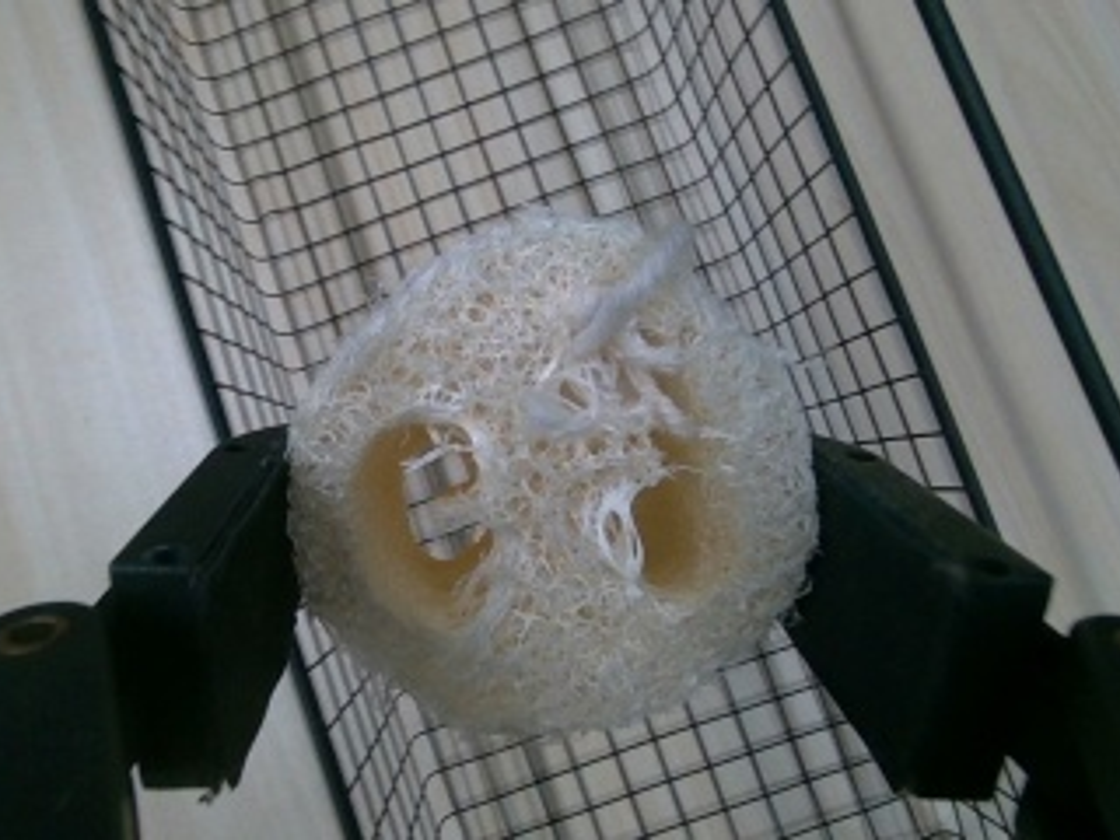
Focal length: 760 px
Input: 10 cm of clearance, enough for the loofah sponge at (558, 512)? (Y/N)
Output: Y
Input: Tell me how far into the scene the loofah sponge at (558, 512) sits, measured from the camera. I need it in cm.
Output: 7.4
